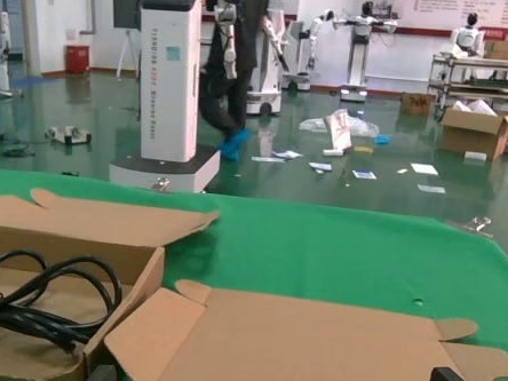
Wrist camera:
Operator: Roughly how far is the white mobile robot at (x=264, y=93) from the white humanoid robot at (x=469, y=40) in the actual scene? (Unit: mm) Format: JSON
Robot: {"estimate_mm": 2891}
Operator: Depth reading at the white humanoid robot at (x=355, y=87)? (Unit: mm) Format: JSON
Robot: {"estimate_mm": 6577}
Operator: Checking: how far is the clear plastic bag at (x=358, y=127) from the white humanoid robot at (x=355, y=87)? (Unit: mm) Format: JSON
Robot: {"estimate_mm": 1833}
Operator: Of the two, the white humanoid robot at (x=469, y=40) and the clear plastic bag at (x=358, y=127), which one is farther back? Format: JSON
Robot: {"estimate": "white humanoid robot"}
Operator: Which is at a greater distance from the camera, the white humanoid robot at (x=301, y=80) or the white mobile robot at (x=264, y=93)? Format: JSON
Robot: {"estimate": "white humanoid robot"}
